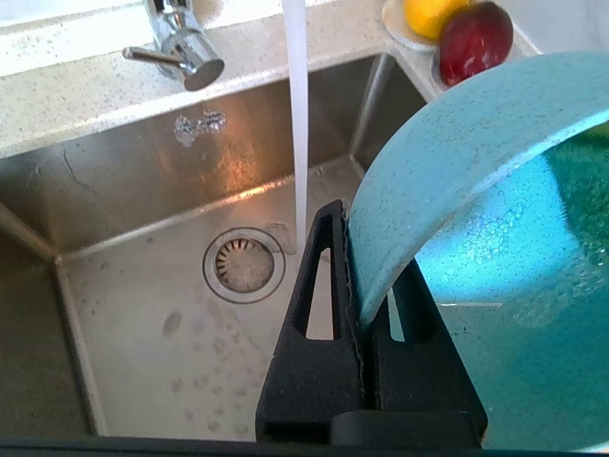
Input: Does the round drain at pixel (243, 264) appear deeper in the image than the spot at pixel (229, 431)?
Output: Yes.
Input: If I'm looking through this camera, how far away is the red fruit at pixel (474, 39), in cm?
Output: 44.3
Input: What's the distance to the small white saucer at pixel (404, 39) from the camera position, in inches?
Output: 19.9
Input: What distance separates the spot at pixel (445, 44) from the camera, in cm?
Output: 46.3
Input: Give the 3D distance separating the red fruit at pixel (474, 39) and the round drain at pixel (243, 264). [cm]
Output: 40.4
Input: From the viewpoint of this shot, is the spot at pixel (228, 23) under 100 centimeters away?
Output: Yes.
